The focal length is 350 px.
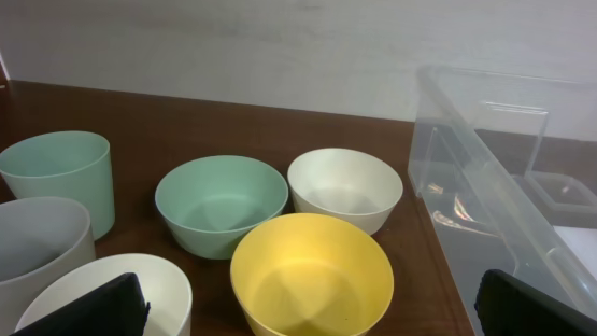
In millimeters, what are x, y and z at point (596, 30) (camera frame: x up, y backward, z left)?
(213, -513, -463)

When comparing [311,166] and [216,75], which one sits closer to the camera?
[311,166]

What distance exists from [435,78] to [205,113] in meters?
0.36

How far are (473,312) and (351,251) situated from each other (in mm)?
110

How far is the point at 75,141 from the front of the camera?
1.067 ft

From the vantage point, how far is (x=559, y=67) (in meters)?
0.55

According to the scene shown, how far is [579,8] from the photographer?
50.1 cm

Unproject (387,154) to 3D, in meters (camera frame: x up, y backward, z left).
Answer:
(0.020, -0.504, -0.131)

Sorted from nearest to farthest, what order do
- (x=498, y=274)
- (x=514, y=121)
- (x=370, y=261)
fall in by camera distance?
(x=498, y=274), (x=370, y=261), (x=514, y=121)

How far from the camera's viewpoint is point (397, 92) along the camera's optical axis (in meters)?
0.59

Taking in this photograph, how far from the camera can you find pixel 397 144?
53.3 cm

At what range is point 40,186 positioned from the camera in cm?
26.9

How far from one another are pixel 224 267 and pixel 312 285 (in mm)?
80

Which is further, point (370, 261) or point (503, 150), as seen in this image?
point (503, 150)

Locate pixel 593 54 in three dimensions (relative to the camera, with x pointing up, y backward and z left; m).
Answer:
(0.182, -0.531, -0.473)

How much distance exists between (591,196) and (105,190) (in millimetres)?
577

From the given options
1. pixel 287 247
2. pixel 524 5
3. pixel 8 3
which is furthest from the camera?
pixel 8 3

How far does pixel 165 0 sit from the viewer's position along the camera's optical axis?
0.55m

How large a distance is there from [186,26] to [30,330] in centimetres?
57.4

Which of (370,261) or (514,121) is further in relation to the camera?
(514,121)

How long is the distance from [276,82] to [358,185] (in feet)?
0.91

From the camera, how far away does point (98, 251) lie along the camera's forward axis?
32.0 centimetres

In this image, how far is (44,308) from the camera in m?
0.18
